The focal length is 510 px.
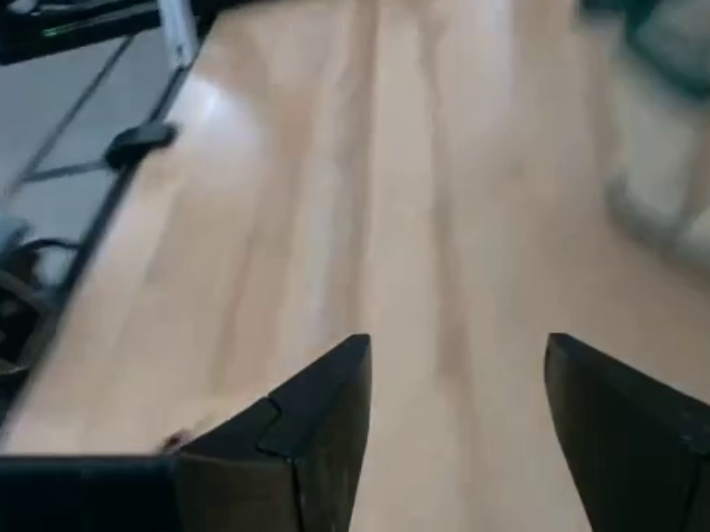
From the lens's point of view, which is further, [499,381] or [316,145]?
[316,145]

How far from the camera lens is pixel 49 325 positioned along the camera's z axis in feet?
0.99

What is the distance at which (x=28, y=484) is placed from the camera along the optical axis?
0.04 m

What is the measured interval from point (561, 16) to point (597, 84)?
4.12 inches

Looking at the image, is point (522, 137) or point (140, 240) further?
point (140, 240)

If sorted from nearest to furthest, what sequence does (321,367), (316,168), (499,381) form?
(321,367) → (499,381) → (316,168)

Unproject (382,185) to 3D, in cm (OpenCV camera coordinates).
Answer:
(1.8, -5.0, 31.4)

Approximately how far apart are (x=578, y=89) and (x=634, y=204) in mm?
113

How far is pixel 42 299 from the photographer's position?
11.96 inches

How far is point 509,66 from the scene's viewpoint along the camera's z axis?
14.29 inches

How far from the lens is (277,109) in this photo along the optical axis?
41.0 cm

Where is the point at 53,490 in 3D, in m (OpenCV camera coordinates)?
(-0.022, 0.016, 0.039)

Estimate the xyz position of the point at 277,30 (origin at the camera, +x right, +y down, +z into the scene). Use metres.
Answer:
(-0.076, -0.235, 0.512)

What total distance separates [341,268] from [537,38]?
0.826 feet

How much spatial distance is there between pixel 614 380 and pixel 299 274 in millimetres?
220

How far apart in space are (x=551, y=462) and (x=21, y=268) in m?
0.30

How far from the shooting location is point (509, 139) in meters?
0.31

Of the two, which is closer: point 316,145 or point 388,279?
point 388,279

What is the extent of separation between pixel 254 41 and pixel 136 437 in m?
0.40

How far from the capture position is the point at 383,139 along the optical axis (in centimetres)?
34.6

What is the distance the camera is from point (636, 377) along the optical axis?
7.8 cm

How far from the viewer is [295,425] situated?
0.221ft

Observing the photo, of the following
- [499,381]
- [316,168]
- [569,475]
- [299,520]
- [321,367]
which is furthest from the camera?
[316,168]
